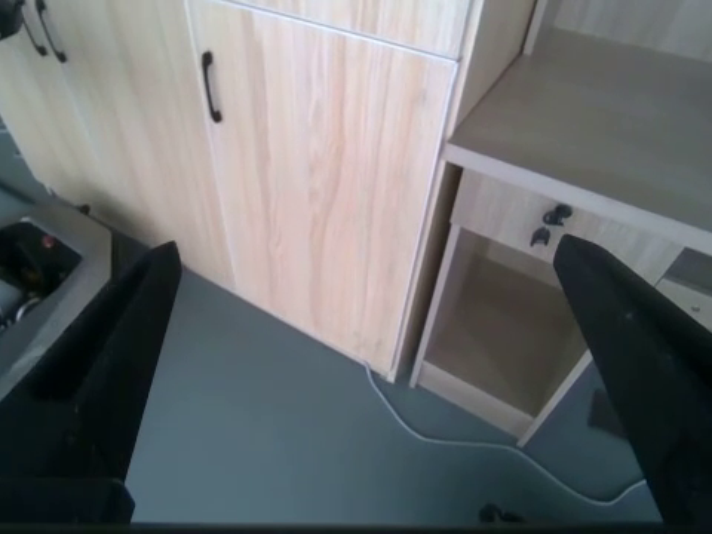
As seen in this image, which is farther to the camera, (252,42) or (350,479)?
(350,479)

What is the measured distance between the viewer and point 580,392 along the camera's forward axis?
3.440 feet

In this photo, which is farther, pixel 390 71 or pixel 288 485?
pixel 288 485

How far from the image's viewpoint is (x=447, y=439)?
97.5 cm

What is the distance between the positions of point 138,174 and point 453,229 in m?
0.65

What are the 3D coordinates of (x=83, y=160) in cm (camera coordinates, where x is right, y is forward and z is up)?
(-61.1, 104.5, 23.8)

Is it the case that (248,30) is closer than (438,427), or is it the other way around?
(248,30)

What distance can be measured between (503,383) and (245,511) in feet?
1.75

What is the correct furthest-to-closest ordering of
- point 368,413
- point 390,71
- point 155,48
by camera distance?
1. point 368,413
2. point 155,48
3. point 390,71

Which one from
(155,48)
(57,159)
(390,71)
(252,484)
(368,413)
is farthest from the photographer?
(57,159)

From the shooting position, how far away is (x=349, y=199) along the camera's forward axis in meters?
0.74

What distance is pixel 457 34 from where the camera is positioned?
530mm

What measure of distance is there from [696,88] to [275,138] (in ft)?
1.98

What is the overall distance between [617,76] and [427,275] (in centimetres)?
39.8

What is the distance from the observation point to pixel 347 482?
2.960ft

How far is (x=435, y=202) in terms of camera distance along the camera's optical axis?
0.68m

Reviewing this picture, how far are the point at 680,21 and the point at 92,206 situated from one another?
1.22 metres

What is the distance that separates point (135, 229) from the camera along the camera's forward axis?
1.13 metres

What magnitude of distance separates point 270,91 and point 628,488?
95.0cm

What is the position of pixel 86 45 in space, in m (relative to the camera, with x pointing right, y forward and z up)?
(-0.463, 0.803, 0.381)

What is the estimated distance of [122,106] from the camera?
2.819 ft

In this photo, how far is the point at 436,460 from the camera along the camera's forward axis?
94.6 centimetres

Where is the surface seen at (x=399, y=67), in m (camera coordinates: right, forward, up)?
(0.049, 0.578, 0.233)
